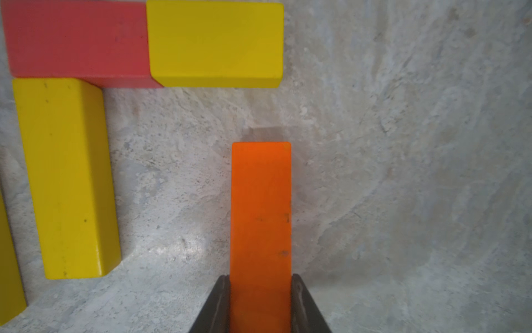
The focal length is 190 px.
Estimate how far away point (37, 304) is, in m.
0.112
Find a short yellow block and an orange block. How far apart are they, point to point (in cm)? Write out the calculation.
Short yellow block: at (214, 43), depth ≈ 8.7 cm
Orange block: at (260, 201), depth ≈ 8.6 cm
Difference across the image ≈ 7.2 cm
Depth difference = 8.7 - 8.6 = 0.1 cm
Total distance = √(difference across the image² + depth difference²) = √(7.2² + 0.1²) = 7.2 cm
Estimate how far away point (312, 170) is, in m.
0.110
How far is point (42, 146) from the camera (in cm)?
8.9
